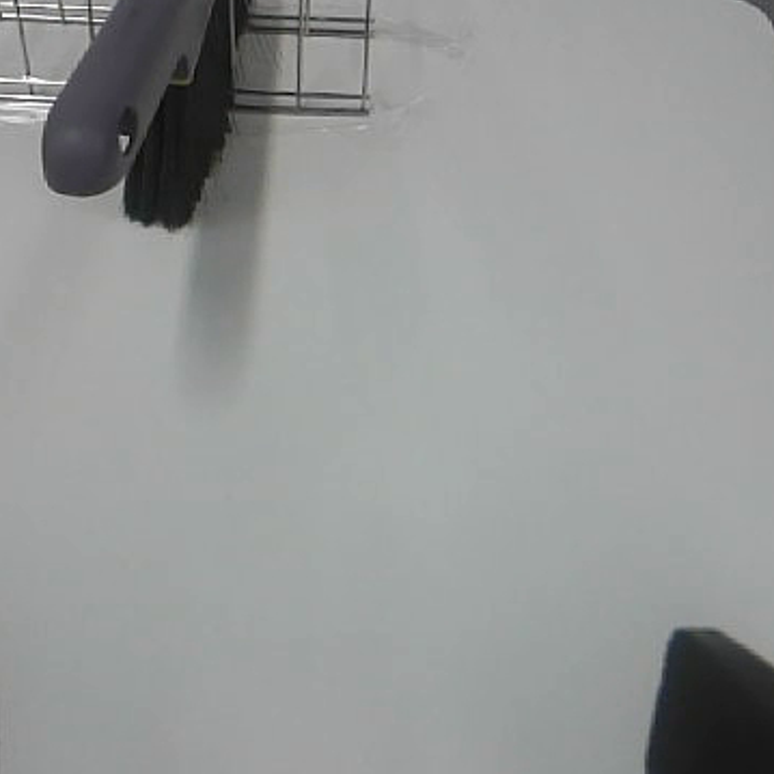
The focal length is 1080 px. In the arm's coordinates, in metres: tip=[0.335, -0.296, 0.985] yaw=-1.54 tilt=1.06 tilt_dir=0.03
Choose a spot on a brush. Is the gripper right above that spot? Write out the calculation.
Brush: at (147, 67)
Spot straight below the gripper: below the image
Gap right in the image ≈ -0.058 m
Gap up in the image ≈ 0.294 m
Image right, in the arm's axes = (cos(yaw), sin(yaw)) = (cos(-1.54), sin(-1.54)) = (0.031, -1.000)
Image up, in the arm's axes = (-sin(yaw), cos(yaw)) = (1.000, 0.031)
Move = gap right × image right + gap up × image up = -0.058 × (0.031, -1.000) + 0.294 × (1.000, 0.031) = (0.292, 0.067) m
Target = tip + move = (0.335, -0.296) + (0.292, 0.067) = (0.627, -0.229) m
Length of the move = √(0.292² + 0.067²) = 0.300 m
Lined up (within 0.02 m)? 0.300 ≥ 0.02, so no
